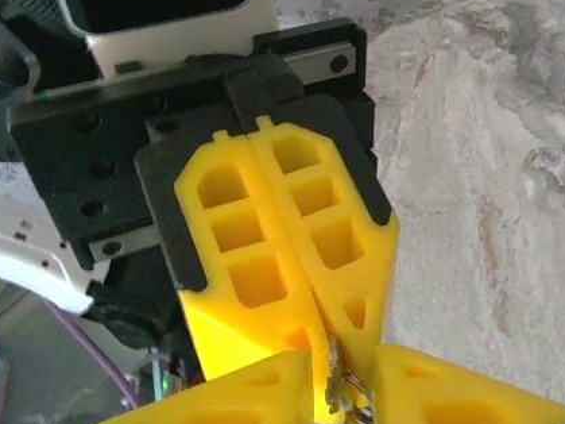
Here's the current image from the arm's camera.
- Does the spot at [26, 51] or the spot at [300, 131] sit farther from the camera?
- The spot at [26, 51].
- Between the spot at [394, 96] and the spot at [475, 315], how far is it?
- 279 millimetres.
- Please report the distance between the lens and the spot at [475, 315].
- 389 millimetres.
- farther from camera: the spot at [504, 92] than the spot at [394, 96]? (yes/no)
- No.
- What's the range from the camera to the spot at [545, 380]?
- 337 millimetres.
